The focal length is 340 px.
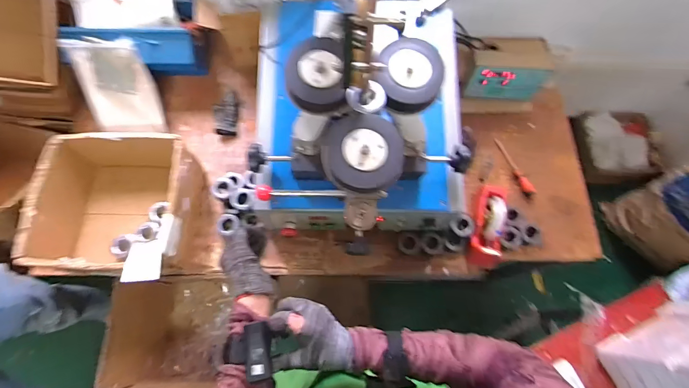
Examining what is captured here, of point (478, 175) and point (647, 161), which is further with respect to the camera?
point (647, 161)

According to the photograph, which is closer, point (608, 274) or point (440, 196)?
point (440, 196)

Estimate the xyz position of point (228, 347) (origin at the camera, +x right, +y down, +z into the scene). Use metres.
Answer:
(-0.159, 0.210, 0.465)

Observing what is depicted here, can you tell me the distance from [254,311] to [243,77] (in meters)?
0.92

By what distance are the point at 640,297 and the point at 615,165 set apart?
793 mm

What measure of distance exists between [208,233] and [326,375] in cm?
57.4

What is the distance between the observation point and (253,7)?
0.96 m

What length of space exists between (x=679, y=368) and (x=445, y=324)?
769 mm

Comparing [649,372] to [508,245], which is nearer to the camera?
[649,372]

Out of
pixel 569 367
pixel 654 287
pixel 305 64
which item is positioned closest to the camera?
pixel 305 64

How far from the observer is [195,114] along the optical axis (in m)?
1.12

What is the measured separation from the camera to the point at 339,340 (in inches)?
18.31

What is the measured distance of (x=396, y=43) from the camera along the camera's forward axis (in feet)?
2.06

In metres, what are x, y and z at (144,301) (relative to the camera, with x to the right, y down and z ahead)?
(-0.573, 0.309, 0.971)

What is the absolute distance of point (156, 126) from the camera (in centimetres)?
102.3

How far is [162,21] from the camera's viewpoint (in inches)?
36.60

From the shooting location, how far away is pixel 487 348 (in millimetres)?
443

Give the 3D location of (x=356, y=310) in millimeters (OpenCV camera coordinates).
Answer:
(48, 480, 1399)

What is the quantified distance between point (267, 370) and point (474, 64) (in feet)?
3.15

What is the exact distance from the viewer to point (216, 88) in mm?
1122

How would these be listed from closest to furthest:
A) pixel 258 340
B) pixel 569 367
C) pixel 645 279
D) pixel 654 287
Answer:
pixel 258 340 < pixel 569 367 < pixel 654 287 < pixel 645 279

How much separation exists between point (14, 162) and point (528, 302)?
2024 mm

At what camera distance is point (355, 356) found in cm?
46.3
